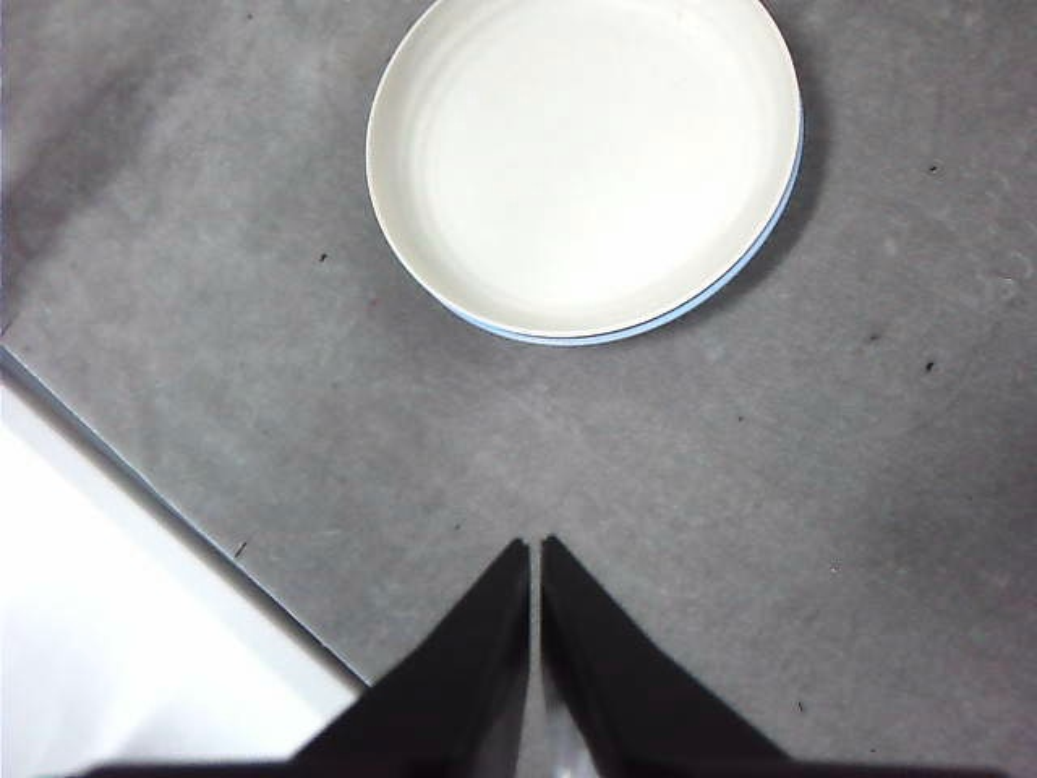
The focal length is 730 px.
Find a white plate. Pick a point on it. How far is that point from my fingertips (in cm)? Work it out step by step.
Where the fingertips would meet: at (537, 562), depth ≈ 12.3 cm
White plate: at (580, 161), depth ≈ 36.5 cm
Forward = object depth - fingertip depth = 36.5 - 12.3 = 24.2 cm
Right of the fingertips ≈ 2.4 cm
Down from the fingertips ≈ -14.2 cm
Total distance = √(forward² + right² + down²) = √(24.2² + 2.4² + (-14.2)²) = 28.2 cm
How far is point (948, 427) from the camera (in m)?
0.30
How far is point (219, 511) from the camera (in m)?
0.37
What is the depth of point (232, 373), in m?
0.39
